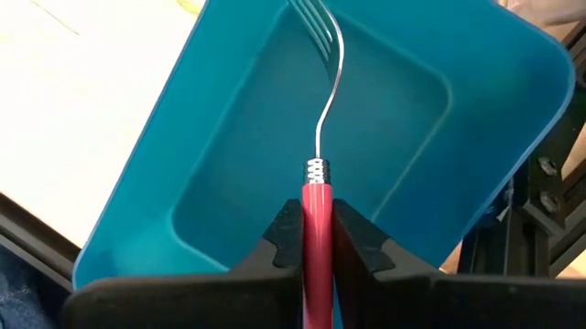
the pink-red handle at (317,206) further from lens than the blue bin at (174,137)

no

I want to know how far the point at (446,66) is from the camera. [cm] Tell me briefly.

I'd estimate 15 cm.

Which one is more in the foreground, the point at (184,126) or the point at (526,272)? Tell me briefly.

The nearer one is the point at (526,272).

